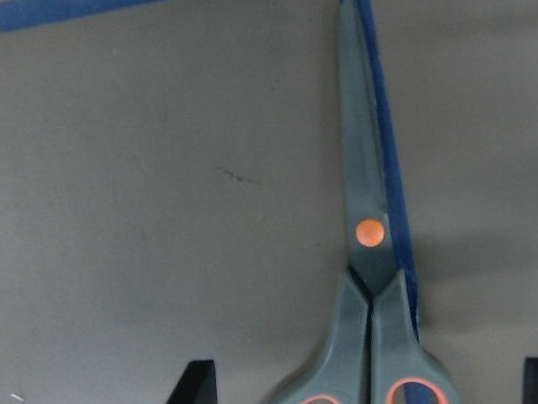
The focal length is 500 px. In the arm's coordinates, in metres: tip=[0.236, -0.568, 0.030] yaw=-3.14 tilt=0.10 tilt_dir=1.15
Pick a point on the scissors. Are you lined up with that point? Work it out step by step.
Scissors: at (373, 286)
Where the gripper would land: (363, 333)
Error right in the image ≈ 0.003 m
Error up in the image ≈ 0.018 m
Image right, in the arm's axes = (cos(yaw), sin(yaw)) = (cos(-3.14), sin(-3.14)) = (-1.000, -0.002)
Image up, in the arm's axes = (-sin(yaw), cos(yaw)) = (0.002, -1.000)
Move = error right × image right + error up × image up = 0.003 × (-1.000, -0.002) + 0.018 × (0.002, -1.000) = (-0.003, -0.018) m
Goal = tip + move = (0.236, -0.568) + (-0.003, -0.018) = (0.233, -0.586) m
Distance to move = √((-0.003)² + (-0.018)²) = 0.018 m
Lined up (within 0.02 m)? 0.018 < 0.02, so yes
